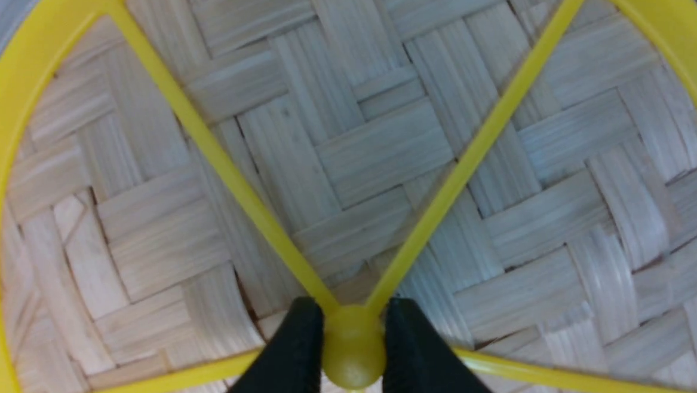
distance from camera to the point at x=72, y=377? 0.129 m
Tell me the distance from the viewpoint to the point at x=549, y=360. 0.126 m
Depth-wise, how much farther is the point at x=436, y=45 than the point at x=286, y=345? 0.034 m
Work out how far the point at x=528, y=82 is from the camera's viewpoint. 0.127 m
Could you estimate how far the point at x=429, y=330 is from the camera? 0.099 m
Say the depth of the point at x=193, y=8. 0.129 m
